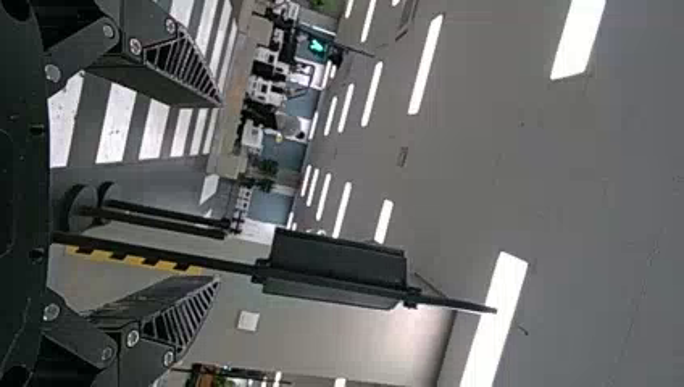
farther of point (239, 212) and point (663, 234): point (239, 212)
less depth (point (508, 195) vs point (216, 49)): point (508, 195)
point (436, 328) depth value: 266 cm
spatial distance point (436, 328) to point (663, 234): 162 cm
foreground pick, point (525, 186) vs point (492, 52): point (525, 186)
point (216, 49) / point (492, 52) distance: 352 cm
